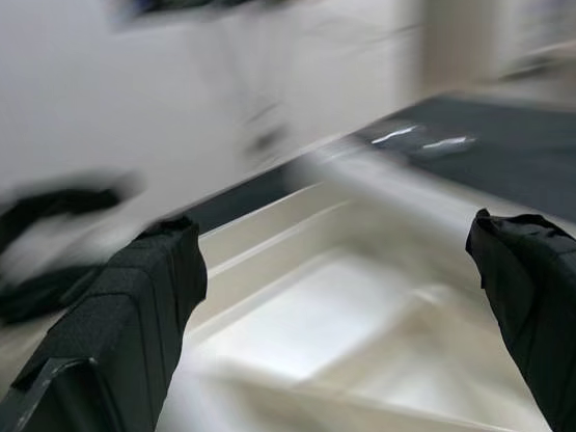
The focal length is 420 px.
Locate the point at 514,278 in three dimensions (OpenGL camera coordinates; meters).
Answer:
(0.047, -0.013, -0.086)

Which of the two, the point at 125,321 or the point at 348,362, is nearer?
the point at 125,321

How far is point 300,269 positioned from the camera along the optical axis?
1.144ft

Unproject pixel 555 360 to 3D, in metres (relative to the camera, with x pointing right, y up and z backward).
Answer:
(0.048, -0.026, -0.074)

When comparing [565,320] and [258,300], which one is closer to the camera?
[565,320]

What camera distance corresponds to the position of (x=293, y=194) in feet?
1.19

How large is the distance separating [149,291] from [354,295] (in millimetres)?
260

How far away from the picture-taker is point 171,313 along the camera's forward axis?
8.4 centimetres

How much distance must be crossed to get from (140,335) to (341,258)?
296 millimetres

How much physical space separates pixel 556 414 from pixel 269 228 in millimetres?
296

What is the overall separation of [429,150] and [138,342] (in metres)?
0.57

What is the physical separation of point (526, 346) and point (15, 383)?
8.7 cm

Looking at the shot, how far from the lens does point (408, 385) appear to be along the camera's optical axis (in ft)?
0.77

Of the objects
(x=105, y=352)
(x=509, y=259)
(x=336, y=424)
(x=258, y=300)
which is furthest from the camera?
(x=258, y=300)

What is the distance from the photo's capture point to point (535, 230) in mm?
87

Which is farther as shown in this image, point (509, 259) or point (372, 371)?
point (372, 371)

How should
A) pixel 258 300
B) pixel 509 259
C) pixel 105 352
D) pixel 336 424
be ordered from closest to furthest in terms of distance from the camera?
pixel 105 352 → pixel 509 259 → pixel 336 424 → pixel 258 300

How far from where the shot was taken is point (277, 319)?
0.31 m

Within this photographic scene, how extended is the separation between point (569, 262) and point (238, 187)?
0.48 m

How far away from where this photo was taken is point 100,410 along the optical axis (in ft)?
0.20

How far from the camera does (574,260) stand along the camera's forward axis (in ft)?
0.24

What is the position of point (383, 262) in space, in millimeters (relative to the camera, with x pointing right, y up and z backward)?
(78, -37, -342)

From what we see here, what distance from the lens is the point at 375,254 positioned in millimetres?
355
